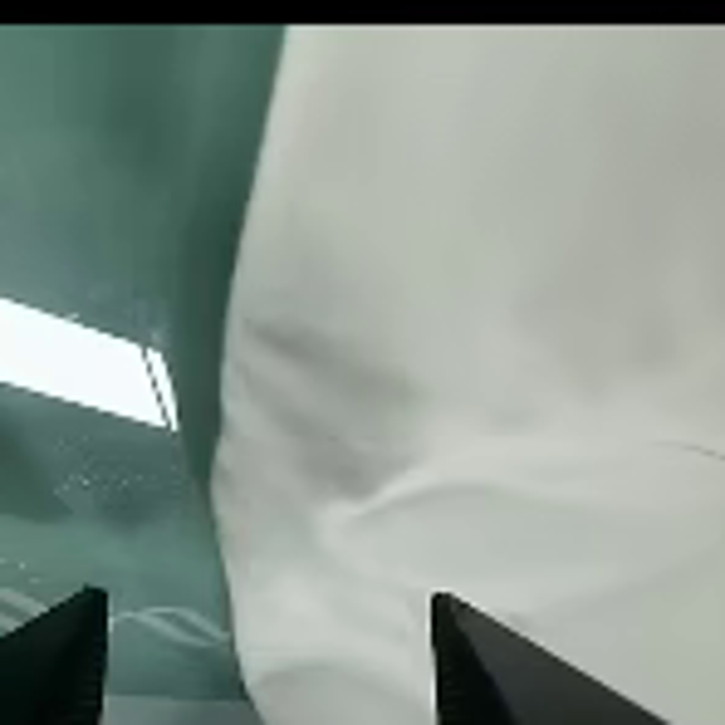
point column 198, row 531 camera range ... 19 centimeters.
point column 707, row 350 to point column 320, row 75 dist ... 11 centimeters.
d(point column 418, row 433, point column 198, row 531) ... 4 centimeters.
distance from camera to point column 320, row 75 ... 15 centimeters.
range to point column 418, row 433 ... 21 centimeters.
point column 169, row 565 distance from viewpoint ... 20 centimeters.
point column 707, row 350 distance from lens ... 23 centimeters.
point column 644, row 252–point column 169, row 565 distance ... 10 centimeters.
